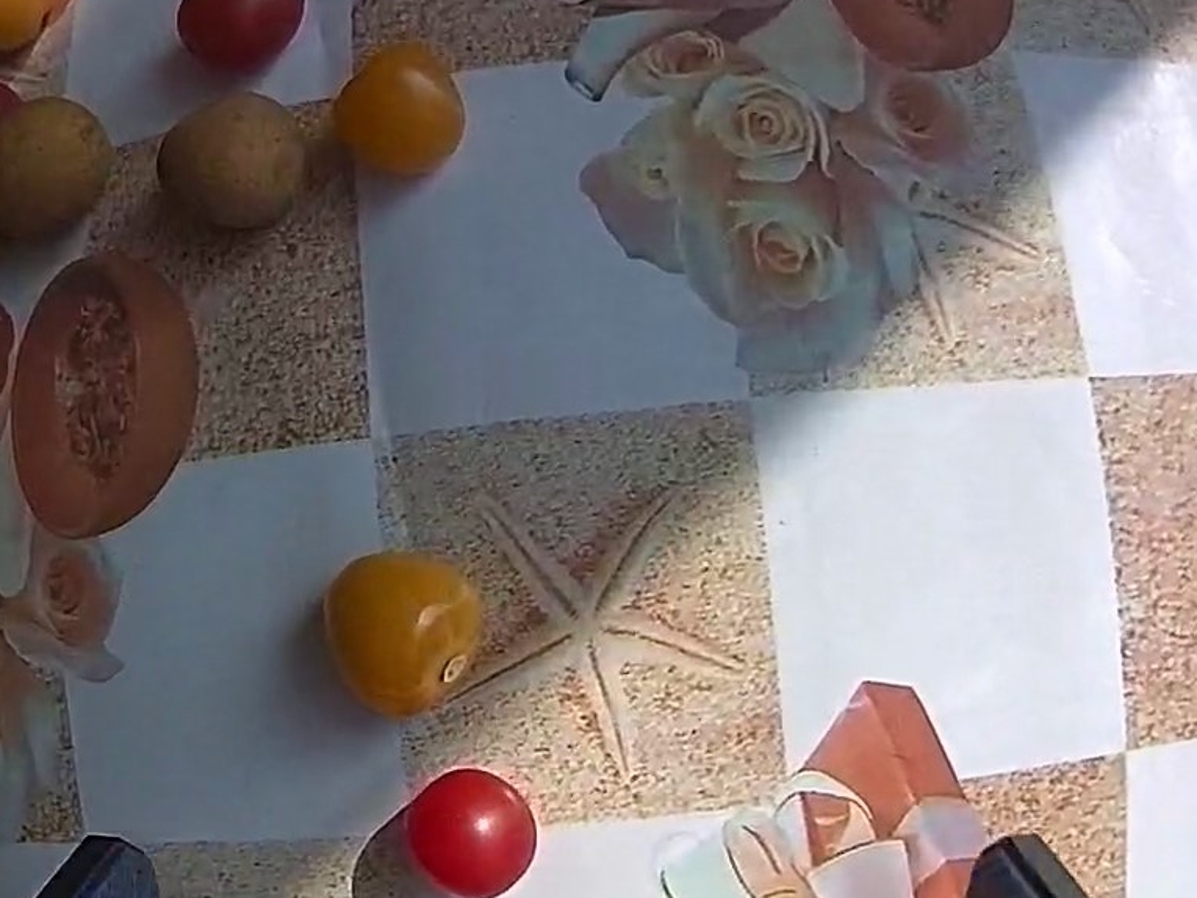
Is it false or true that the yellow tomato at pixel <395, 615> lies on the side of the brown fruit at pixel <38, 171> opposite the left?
True
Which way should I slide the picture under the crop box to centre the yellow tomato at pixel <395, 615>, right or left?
Right
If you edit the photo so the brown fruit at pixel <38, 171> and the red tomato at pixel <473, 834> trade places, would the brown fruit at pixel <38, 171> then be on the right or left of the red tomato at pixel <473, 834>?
Right
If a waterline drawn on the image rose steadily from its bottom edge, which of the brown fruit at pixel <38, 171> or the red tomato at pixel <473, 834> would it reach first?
The red tomato
